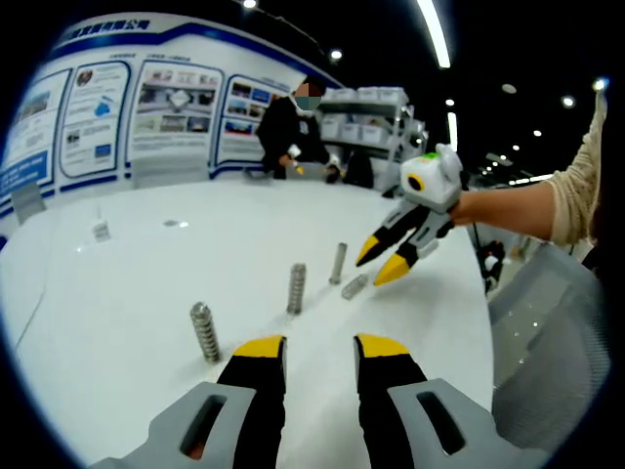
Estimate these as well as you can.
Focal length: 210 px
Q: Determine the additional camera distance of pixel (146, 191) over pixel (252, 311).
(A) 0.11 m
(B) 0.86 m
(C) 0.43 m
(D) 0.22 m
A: (C)
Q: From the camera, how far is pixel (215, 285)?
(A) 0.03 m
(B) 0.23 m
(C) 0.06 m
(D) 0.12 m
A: (B)
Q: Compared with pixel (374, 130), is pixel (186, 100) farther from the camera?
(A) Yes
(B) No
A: (B)
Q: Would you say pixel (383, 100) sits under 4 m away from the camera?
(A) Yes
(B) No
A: (A)
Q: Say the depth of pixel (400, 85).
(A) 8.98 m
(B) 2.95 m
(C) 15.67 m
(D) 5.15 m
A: (B)
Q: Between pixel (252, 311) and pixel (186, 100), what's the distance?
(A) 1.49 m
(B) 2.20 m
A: (B)
